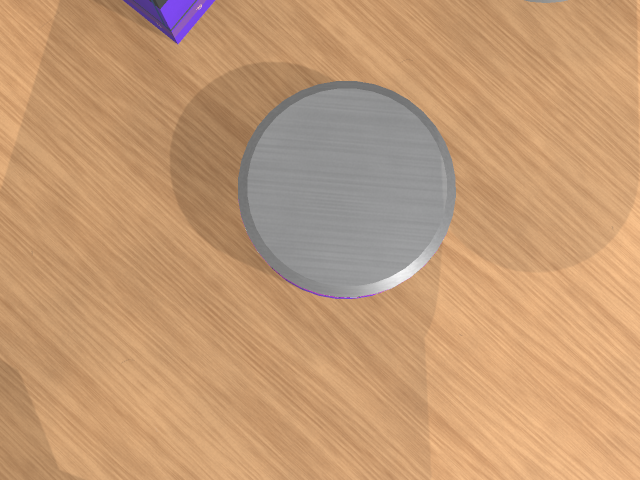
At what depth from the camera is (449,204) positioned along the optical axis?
0.367 m

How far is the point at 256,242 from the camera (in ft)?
1.202

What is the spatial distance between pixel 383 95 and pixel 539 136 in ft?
0.254

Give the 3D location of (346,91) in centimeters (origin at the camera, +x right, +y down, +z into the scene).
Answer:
(1.0, -5.8, 36.9)

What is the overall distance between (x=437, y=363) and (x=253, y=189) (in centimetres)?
10.7

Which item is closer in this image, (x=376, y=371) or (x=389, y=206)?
(x=389, y=206)

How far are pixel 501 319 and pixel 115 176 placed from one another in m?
0.173

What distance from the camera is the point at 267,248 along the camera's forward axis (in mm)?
364

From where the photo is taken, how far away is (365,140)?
367mm

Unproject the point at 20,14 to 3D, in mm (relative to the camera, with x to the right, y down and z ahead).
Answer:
(-128, -97, 407)

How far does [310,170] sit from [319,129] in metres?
0.016

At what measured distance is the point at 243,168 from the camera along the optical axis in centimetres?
36.9

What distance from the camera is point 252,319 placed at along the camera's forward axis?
0.396 metres

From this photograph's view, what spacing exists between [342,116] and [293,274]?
6.4cm

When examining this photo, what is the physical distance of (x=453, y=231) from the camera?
1.311ft

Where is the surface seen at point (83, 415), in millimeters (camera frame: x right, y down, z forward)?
(-98, 72, 393)

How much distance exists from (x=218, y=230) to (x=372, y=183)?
0.241 ft

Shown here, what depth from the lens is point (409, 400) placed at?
393 mm

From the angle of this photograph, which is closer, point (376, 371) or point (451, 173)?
point (451, 173)

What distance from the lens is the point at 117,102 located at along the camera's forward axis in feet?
1.326

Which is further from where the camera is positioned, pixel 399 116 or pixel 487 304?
pixel 487 304
